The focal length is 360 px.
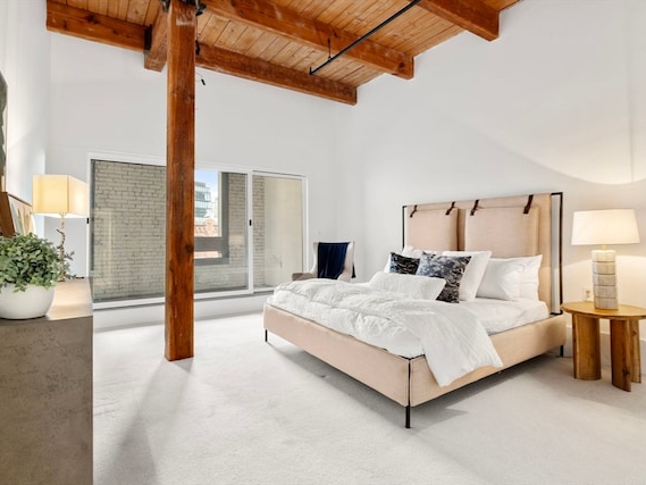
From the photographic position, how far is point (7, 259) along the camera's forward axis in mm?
1233

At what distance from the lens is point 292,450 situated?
6.17 feet

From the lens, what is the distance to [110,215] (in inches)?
175

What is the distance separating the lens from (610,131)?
305 centimetres

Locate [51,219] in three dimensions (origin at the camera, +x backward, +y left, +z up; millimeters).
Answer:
(-3955, 2989, 250)

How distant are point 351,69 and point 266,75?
1220 millimetres

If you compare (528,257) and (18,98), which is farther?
(528,257)

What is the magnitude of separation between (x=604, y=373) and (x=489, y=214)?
1.69 meters

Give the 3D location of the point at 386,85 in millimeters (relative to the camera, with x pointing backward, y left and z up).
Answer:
(-5228, -925, 2278)

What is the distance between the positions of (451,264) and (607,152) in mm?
1601

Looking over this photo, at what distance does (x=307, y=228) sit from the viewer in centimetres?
593

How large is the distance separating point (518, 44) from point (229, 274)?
4496 millimetres

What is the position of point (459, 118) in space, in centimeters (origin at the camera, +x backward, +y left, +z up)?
(-421, -159, 145)

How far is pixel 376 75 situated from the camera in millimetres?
5365

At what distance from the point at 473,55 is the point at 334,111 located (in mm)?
2598

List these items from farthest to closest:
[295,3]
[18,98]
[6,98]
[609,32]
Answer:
[295,3] > [609,32] > [18,98] > [6,98]

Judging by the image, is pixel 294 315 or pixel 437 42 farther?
pixel 437 42

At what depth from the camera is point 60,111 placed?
398 centimetres

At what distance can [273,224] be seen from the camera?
5764mm

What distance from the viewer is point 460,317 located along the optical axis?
2.36 m

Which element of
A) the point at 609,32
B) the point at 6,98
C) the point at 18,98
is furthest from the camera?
the point at 609,32

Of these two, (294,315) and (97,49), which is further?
(97,49)

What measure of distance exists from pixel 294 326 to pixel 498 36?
365cm
